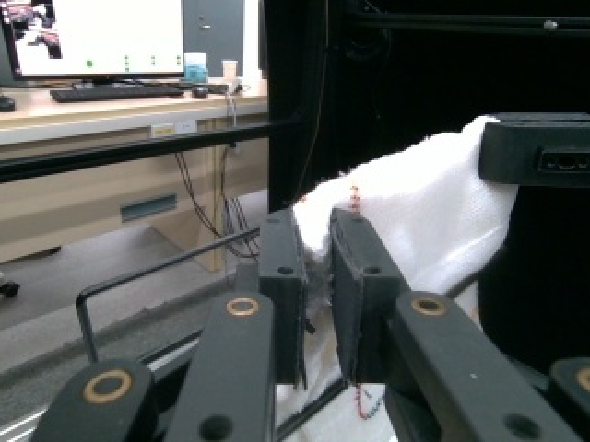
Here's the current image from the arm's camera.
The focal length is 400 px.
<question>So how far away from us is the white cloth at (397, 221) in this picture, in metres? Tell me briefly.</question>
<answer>Looking through the camera, the white cloth at (397, 221) is about 0.134 m away.</answer>
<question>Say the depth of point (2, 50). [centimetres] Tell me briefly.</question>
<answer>The distance from the camera to point (2, 50) is 124.3 cm.</answer>
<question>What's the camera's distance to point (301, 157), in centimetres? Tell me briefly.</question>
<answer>Point (301, 157) lies at roughly 135.8 cm from the camera.</answer>
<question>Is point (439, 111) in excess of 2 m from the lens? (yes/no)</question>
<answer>No.</answer>
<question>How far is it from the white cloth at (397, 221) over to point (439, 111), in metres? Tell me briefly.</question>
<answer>The estimated distance from point (439, 111) to the white cloth at (397, 221) is 1.186 m.</answer>
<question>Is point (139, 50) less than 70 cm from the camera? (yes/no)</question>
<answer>No.</answer>
